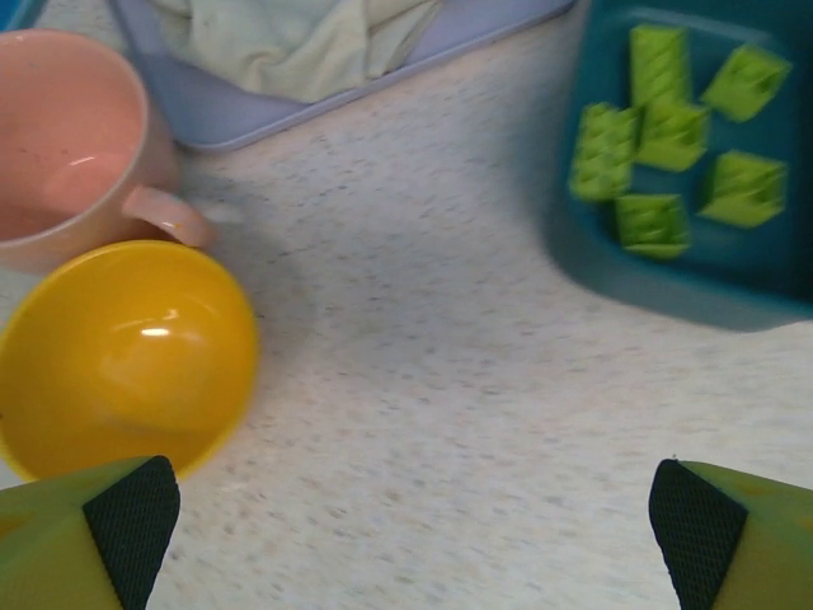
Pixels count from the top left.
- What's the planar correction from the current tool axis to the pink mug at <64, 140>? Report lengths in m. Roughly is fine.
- 0.19 meters left and 0.03 meters up.
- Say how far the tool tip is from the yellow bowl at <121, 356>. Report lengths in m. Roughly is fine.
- 0.21 meters.
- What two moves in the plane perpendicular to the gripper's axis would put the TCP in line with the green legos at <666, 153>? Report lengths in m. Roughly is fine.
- 0.15 meters right and 0.02 meters up.
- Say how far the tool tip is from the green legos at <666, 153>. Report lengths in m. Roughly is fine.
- 0.28 meters.
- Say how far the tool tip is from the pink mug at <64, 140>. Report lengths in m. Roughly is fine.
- 0.29 meters.
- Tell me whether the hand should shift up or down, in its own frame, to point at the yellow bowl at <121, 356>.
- Down.
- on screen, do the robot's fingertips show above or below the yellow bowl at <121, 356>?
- Below.
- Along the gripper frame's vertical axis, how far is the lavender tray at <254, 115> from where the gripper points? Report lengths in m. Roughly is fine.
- 0.04 meters up.
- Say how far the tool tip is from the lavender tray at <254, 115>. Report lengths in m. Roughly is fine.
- 0.28 meters.
